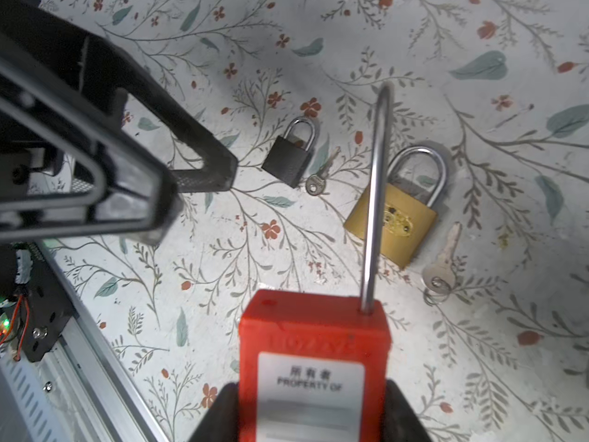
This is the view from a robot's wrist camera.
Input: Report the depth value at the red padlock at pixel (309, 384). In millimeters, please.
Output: Approx. 78 mm.
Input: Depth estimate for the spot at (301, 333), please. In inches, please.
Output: Approx. 3.0 in.
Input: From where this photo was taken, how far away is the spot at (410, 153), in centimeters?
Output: Approx. 20.3 cm.
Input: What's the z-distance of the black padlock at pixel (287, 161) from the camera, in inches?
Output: Approx. 9.4 in.
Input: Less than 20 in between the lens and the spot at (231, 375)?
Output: Yes.
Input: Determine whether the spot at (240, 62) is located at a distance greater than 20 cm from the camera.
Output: Yes.
